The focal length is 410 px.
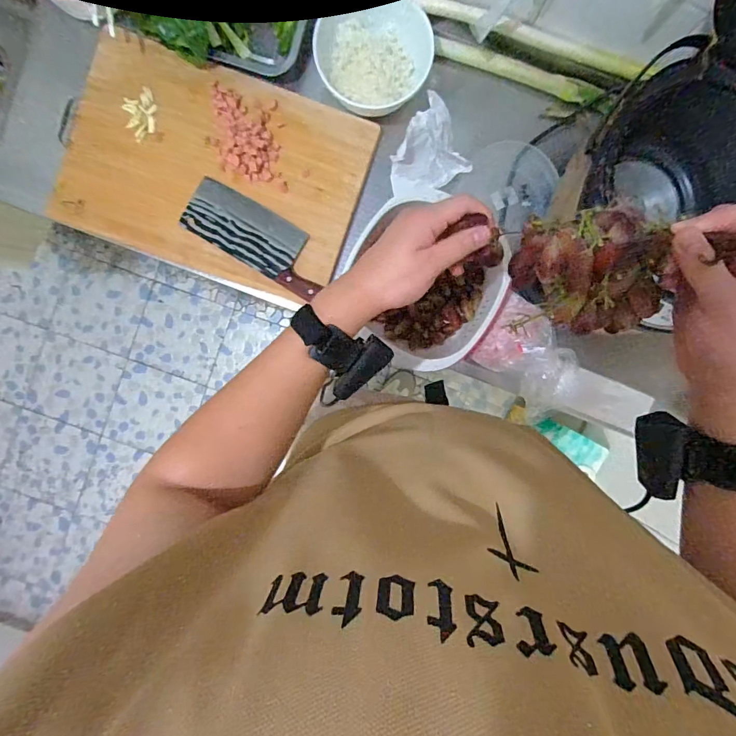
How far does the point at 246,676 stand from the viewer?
157mm

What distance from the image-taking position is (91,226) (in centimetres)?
69.8

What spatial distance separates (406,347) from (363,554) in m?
0.514

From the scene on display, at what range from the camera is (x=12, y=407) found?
1527 mm

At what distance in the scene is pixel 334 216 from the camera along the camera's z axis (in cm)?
69.9

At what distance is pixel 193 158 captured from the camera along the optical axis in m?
0.688

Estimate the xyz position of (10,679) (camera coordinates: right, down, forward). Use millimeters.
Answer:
(-131, 114, 152)

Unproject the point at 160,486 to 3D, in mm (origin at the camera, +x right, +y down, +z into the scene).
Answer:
(-162, 92, 324)

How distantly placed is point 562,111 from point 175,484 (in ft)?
2.634

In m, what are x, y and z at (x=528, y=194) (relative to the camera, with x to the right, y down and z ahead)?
(0.274, -0.295, 0.707)

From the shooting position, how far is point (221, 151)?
26.64 inches

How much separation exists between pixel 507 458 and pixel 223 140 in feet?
2.165

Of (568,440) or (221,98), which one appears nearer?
(221,98)

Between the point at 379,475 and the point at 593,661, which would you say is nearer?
the point at 593,661

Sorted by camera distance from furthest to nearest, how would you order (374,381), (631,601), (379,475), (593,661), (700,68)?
(374,381), (700,68), (379,475), (631,601), (593,661)

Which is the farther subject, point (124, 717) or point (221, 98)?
point (221, 98)

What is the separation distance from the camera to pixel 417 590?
7.59 inches

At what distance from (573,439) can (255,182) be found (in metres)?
1.101

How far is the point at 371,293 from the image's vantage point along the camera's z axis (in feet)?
1.236

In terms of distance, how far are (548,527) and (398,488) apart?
0.316ft

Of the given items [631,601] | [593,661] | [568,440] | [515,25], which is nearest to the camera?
[593,661]

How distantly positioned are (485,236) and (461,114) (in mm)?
487

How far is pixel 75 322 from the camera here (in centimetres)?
154.2
